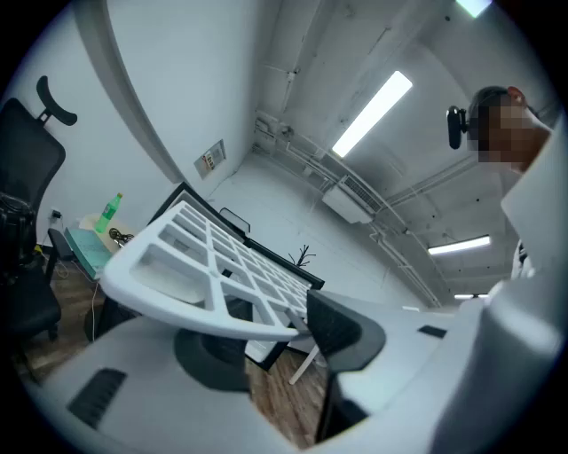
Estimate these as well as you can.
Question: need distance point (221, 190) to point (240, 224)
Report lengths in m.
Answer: Approx. 2.03 m

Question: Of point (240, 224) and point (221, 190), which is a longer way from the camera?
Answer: Point (221, 190)

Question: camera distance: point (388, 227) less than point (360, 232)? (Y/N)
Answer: Y

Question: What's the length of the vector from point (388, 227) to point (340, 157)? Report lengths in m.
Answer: Approx. 1.76 m

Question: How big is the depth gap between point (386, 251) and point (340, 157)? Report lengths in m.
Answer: Approx. 0.71 m

